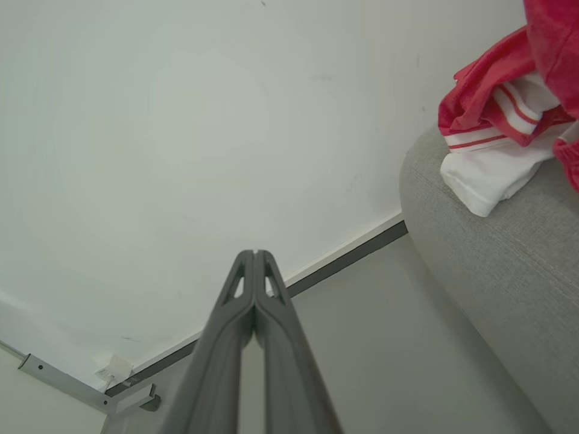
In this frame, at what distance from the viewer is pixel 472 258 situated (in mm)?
284

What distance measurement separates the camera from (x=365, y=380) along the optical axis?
21.53 inches

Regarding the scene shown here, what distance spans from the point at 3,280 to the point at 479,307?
3.572ft

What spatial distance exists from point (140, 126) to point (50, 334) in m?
0.765

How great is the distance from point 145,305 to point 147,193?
36.3 cm

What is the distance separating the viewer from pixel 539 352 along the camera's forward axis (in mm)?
217

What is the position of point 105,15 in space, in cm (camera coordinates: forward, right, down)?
(49.5, -32.2, -35.4)

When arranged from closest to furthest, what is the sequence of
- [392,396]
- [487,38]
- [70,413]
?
1. [392,396]
2. [487,38]
3. [70,413]

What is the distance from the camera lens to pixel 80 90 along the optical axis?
0.541 m

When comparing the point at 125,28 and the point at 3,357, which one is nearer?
the point at 125,28

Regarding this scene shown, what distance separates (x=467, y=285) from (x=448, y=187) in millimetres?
102

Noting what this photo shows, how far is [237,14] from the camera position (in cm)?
52.0

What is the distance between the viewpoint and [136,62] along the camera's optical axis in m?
0.533

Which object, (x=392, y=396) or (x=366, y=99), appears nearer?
(x=392, y=396)

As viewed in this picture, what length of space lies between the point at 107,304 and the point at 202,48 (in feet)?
2.365

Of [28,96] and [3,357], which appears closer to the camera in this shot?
[28,96]

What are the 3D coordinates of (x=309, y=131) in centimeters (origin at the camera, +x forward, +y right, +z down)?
(62.7, 3.8, -17.5)

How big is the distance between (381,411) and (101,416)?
813 mm

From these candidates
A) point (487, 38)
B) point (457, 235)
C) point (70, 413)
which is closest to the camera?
point (457, 235)

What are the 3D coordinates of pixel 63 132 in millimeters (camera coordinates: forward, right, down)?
(571, -473, -178)

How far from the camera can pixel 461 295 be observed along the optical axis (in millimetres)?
348

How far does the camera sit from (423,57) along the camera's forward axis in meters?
0.587

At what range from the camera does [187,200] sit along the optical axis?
66.8cm
